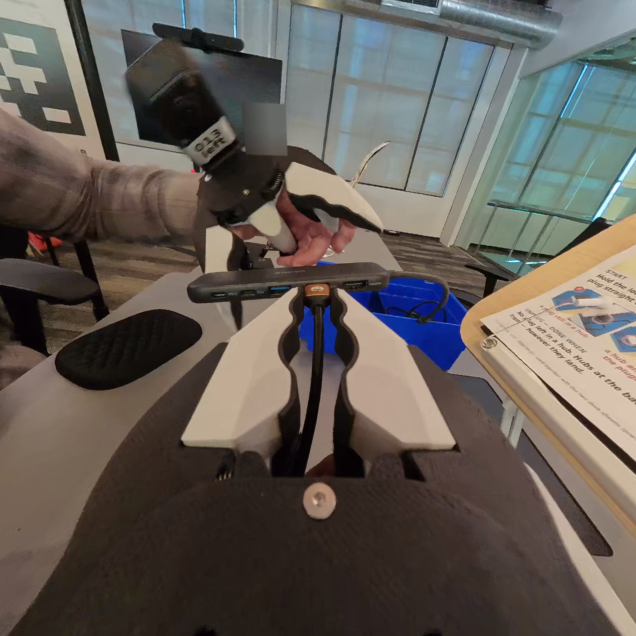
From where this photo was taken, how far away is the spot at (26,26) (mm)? Maybe 438 mm.
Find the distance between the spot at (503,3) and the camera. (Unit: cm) Somewhere near 310.1 cm.
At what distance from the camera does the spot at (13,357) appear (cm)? Depth: 40.4 cm.
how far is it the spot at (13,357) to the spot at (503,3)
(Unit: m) Looks like 5.286 m.
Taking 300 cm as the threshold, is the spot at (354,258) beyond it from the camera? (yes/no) no
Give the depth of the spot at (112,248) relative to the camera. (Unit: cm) It's roughly 260.5 cm from the lens.
